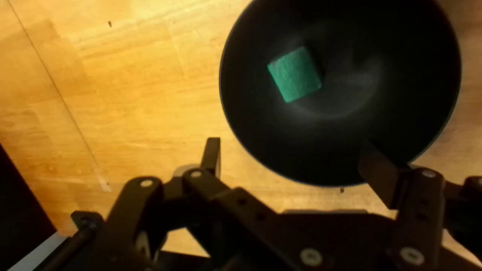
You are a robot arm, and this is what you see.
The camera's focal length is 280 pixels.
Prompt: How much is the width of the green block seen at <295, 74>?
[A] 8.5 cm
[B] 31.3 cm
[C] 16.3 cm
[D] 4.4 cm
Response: D

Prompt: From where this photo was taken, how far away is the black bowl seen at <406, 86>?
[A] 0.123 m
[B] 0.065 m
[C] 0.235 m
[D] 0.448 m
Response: C

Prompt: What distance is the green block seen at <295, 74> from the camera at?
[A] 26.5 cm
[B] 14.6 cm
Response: A

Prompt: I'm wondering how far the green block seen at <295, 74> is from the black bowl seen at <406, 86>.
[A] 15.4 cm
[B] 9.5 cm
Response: B

